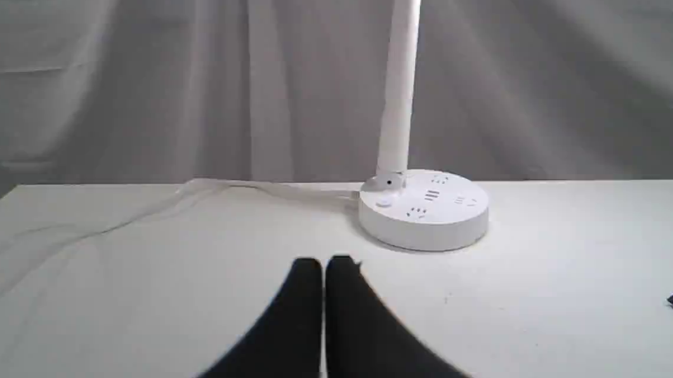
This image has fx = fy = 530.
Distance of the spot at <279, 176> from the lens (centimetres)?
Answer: The depth is 146.7 cm.
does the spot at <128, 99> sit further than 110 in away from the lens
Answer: no
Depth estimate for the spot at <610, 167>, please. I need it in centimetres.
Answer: Close to 157.8 cm.
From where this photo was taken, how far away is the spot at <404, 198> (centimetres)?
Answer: 59.6 cm.
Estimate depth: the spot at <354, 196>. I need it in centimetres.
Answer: Roughly 66.5 cm from the viewpoint.
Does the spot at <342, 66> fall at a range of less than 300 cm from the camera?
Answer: yes
